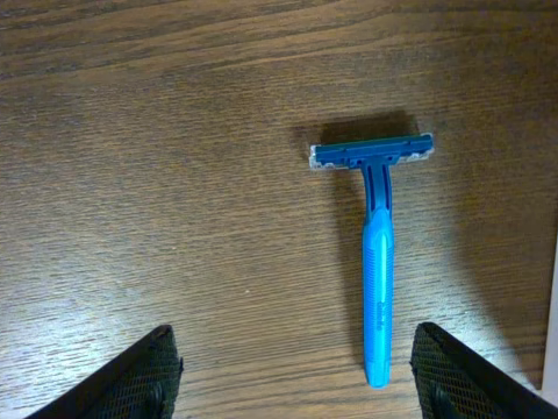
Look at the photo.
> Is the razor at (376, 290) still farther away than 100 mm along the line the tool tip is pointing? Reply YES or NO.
NO
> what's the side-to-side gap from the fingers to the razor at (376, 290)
30 mm to the right
